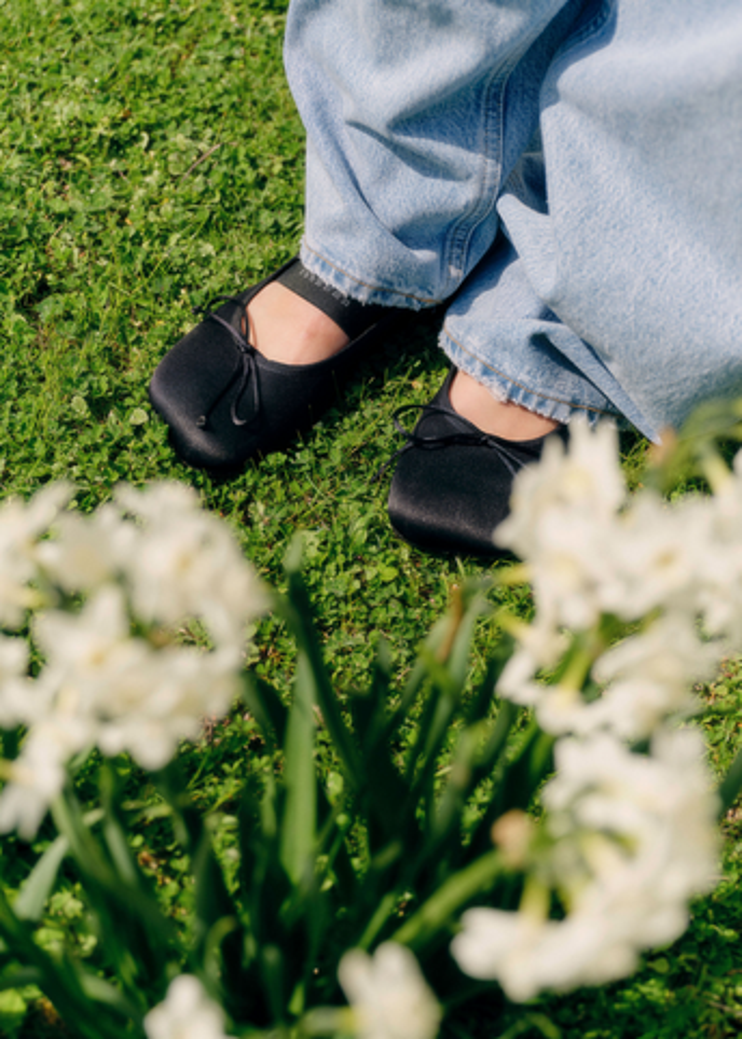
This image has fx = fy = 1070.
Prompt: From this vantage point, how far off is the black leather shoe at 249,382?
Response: From the viewpoint of this photo, the black leather shoe at 249,382 is 74.1 centimeters away.

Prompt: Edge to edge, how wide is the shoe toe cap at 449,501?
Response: The real-world width of the shoe toe cap at 449,501 is close to 7.8 centimeters.

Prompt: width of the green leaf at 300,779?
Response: The green leaf at 300,779 is roughly 1.3 centimeters across.

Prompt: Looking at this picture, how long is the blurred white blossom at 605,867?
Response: The physical length of the blurred white blossom at 605,867 comes to roughly 10.6 centimeters.

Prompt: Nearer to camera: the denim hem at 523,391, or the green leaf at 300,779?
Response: Weighing the denim hem at 523,391 against the green leaf at 300,779 for camera distance, the nearer is the green leaf.

